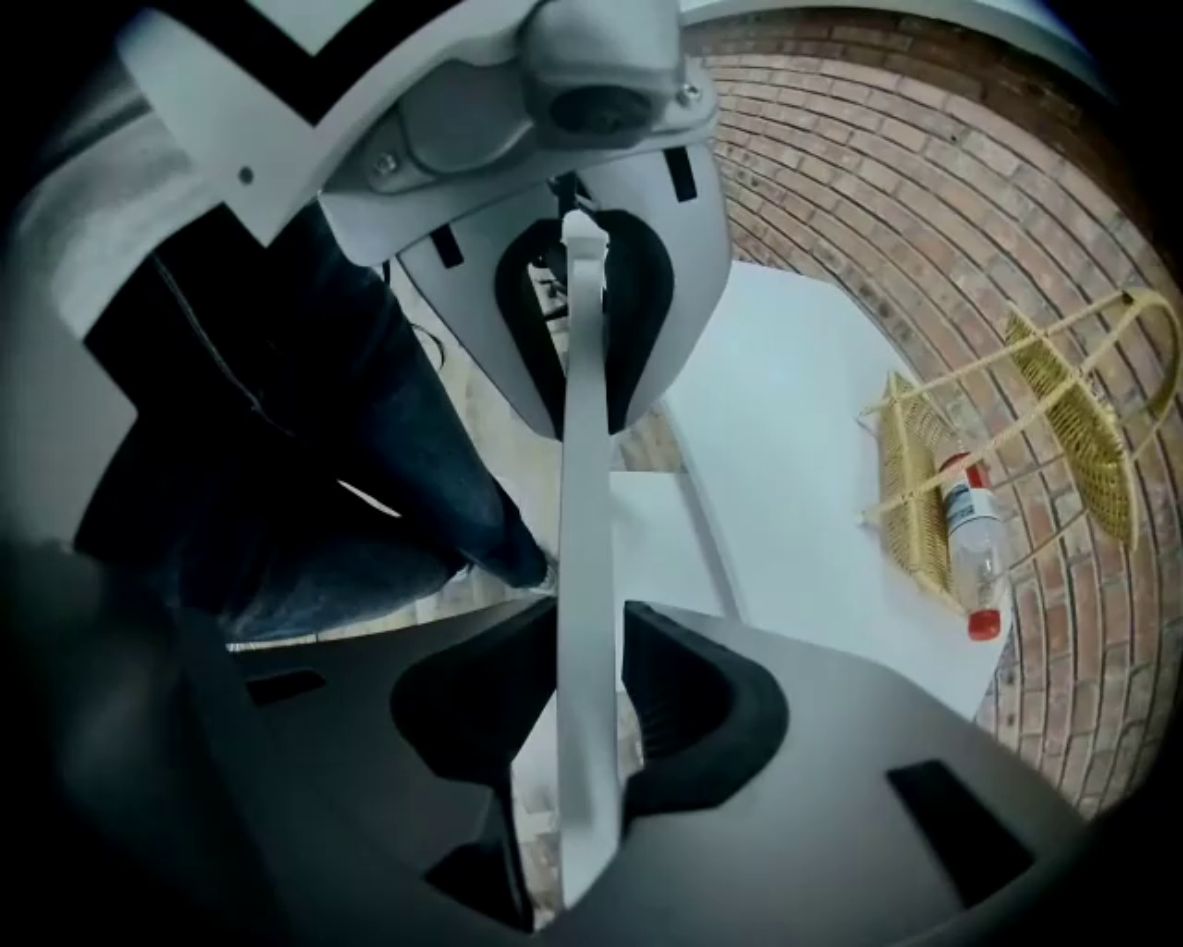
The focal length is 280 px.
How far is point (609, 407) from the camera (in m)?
0.12
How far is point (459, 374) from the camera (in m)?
1.16
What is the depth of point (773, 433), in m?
0.23
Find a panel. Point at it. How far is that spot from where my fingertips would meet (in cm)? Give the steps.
Where the fingertips would meet: pixel (579, 600), depth ≈ 10.7 cm
Panel: pixel (585, 520), depth ≈ 9.9 cm
Forward = object depth - fingertip depth = 9.9 - 10.7 = -0.8 cm
Right of the fingertips ≈ 0.3 cm
Down from the fingertips ≈ -3.4 cm
Total distance = √(forward² + right² + down²) = √((-0.8)² + 0.3² + (-3.4)²) = 3.5 cm
